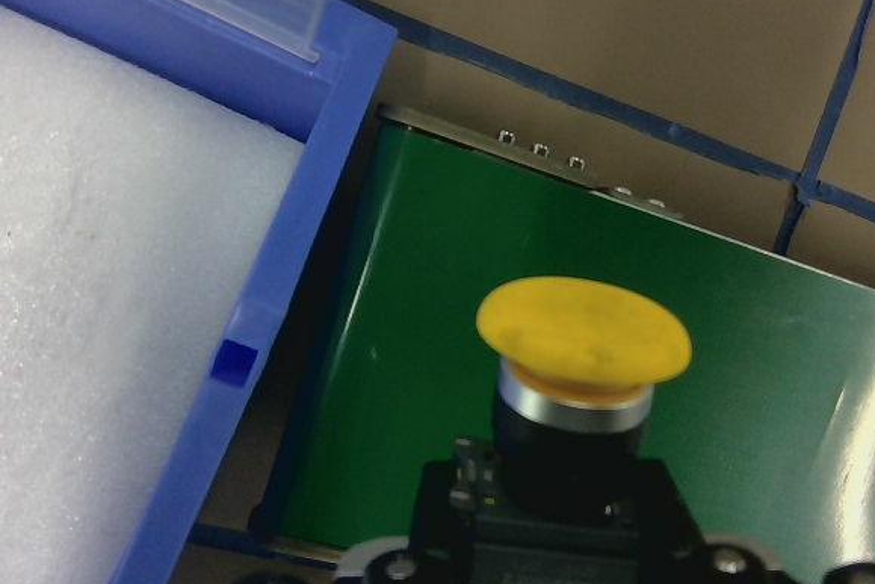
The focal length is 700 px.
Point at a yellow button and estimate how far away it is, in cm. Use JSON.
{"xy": [596, 338], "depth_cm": 14.2}
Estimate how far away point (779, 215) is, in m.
0.356
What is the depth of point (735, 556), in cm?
11.3
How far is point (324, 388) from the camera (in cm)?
24.2
